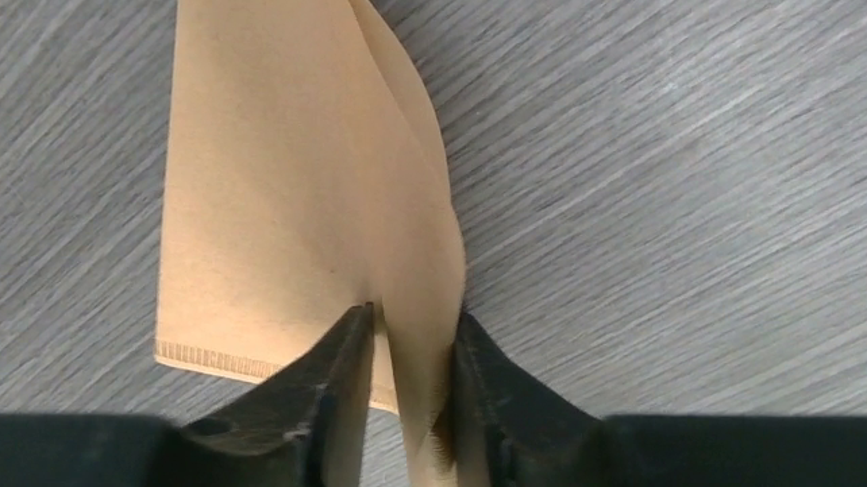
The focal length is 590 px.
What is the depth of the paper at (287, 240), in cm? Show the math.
Actual size ≈ 7.5 cm
Endpoints: (161, 238), (462, 243)
Size in pixels = √((462 − 161)² + (243 − 238)²) = 301 px
Distance from the camera = focal length × actual size / size in pixels = 590 × 7.5 / 301 = 14.7 cm
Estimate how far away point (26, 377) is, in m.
0.171
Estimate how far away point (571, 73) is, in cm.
12.3
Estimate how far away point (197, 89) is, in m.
0.125
